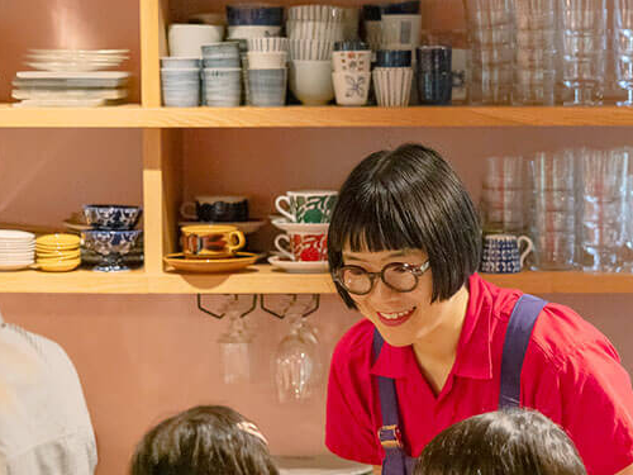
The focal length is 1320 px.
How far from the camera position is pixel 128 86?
2942 millimetres

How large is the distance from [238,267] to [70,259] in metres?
0.36

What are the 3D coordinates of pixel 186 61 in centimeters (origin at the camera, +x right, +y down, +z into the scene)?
(-26, -36, 271)

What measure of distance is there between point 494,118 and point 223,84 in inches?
22.0

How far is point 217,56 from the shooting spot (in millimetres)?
2715

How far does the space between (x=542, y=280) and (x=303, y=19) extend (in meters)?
0.74

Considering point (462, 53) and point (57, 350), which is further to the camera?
point (462, 53)

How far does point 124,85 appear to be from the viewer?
2.84 metres

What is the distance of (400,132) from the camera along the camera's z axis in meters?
3.00

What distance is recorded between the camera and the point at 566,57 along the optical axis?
2632 mm

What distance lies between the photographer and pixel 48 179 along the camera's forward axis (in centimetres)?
305

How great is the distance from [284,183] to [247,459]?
1676mm

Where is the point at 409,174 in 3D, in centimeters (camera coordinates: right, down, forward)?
(12, -8, 171)

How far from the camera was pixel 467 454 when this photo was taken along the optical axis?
134 cm

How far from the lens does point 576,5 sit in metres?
2.58

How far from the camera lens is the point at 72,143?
3041 mm

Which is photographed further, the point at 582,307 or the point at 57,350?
the point at 582,307

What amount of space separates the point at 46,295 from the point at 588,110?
52.2 inches

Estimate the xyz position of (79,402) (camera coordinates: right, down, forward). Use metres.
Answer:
(-0.08, 0.06, 0.45)

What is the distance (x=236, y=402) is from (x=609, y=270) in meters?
0.95
